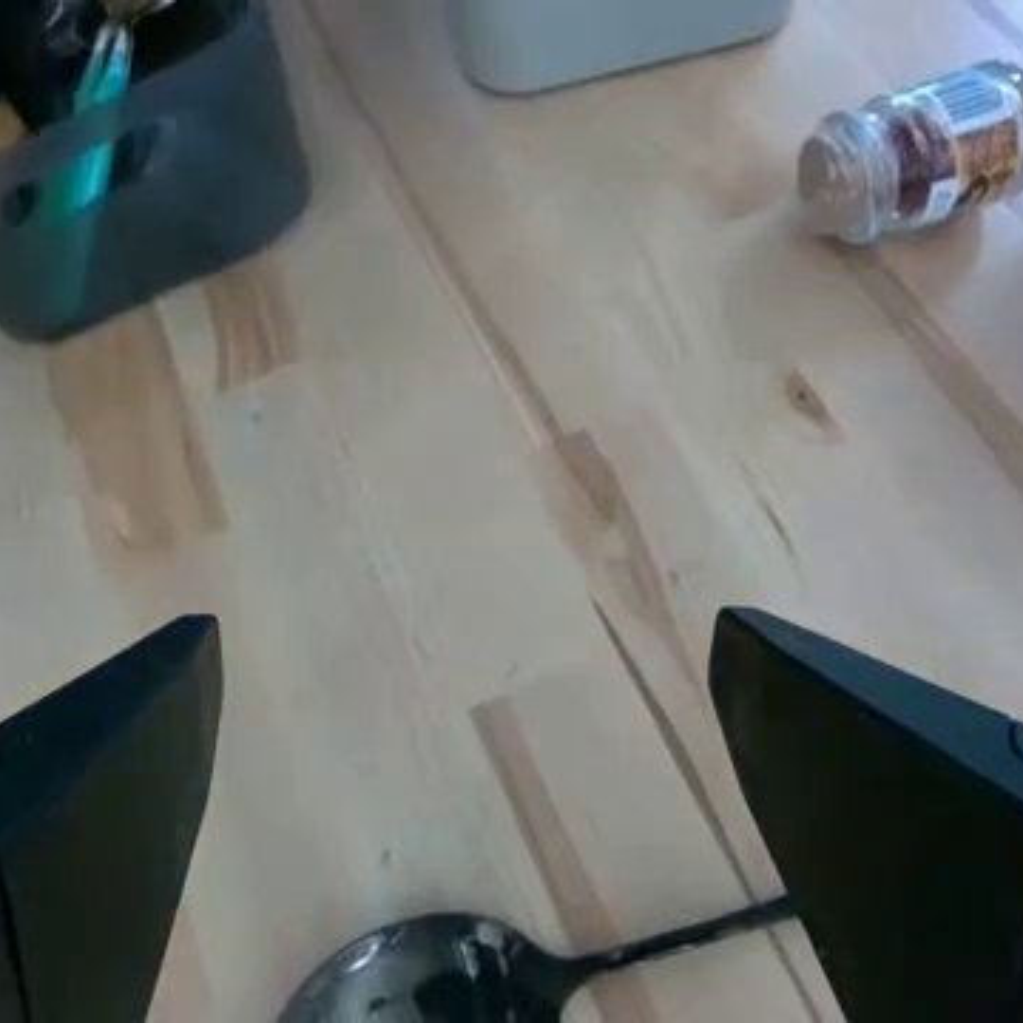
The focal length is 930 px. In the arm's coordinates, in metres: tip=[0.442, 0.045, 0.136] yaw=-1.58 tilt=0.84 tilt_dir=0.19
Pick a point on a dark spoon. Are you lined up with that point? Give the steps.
Dark spoon: at (419, 978)
Where the gripper would land if lowered straight down: (559, 824)
Offset right in the picture ≈ -0.033 m
Offset up in the picture ≈ -0.034 m
Picture right, in the arm's axes = (cos(yaw), sin(yaw)) = (cos(-1.58), sin(-1.58)) = (-0.009, -1.000)
Picture up, in the arm's axes = (-sin(yaw), cos(yaw)) = (1.000, -0.009)
Move = offset right × picture right + offset up × picture up = -0.033 × (-0.009, -1.000) + (-0.034) × (1.000, -0.009) = (-0.034, 0.033) m
Goal = tip + move = (0.442, 0.045) + (-0.034, 0.033) = (0.408, 0.078) m
Length of the move = √((-0.034)² + 0.033²) = 0.047 m
Lined up (within 0.02 m)? 0.047 ≥ 0.02, so no
